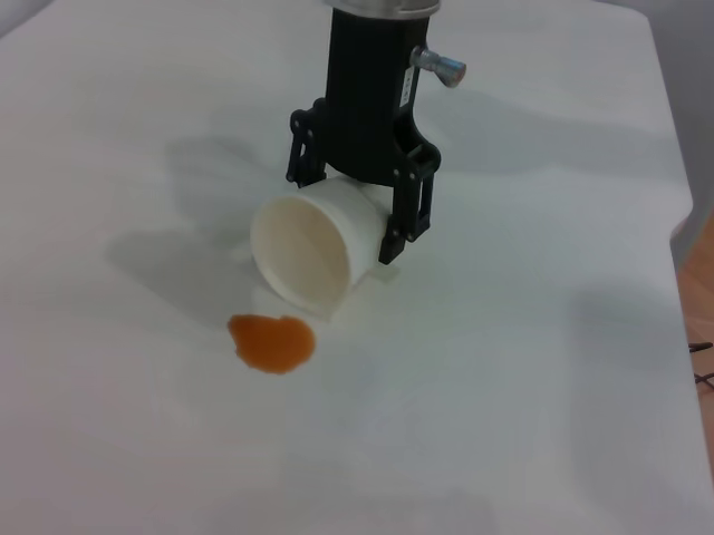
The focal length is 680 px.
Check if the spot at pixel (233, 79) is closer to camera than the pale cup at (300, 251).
no
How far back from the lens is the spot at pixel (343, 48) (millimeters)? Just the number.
349
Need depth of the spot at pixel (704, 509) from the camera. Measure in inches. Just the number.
13.2
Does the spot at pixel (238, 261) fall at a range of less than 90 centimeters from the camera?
yes
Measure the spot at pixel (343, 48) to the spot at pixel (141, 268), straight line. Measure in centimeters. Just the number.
17.8
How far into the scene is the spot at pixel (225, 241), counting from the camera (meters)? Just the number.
0.438
